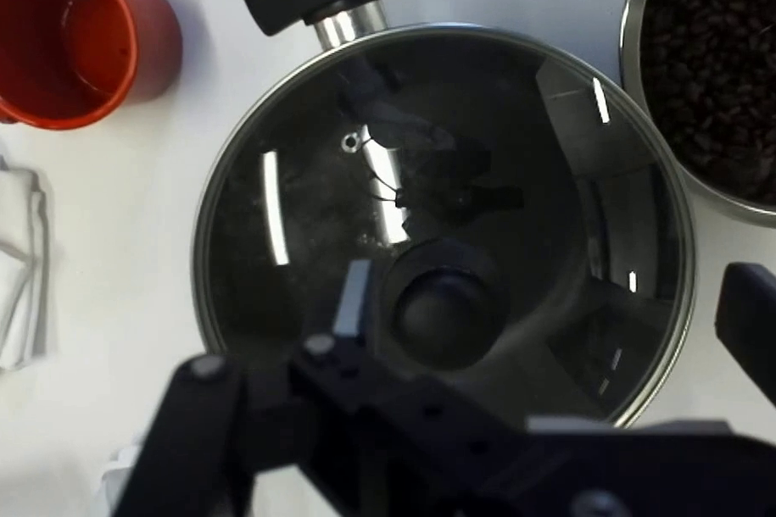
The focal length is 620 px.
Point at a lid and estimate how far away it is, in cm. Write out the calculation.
Pixel: (446, 119)
Edge pixels: (216, 163), (693, 269)
Size in the image = √((693 - 216)² + (269 - 163)²) = 489 px
Actual size ≈ 22.7 cm
Distance = focal length · actual size / size in the image = 620 · 22.7 / 489 = 28.8 cm
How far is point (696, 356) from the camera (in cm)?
43.8
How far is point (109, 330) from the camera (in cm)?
43.4
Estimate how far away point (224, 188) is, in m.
0.294
